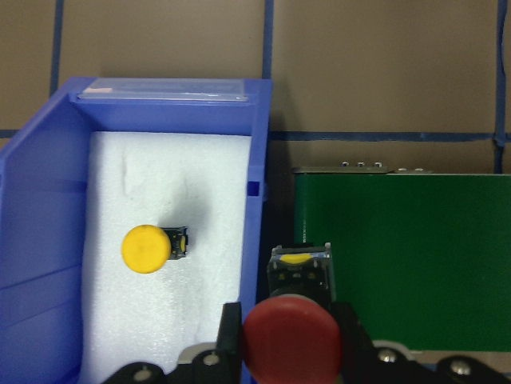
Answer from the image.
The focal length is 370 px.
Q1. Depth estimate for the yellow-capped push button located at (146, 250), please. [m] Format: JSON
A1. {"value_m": 0.291}

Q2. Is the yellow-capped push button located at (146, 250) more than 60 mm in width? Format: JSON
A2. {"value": false}

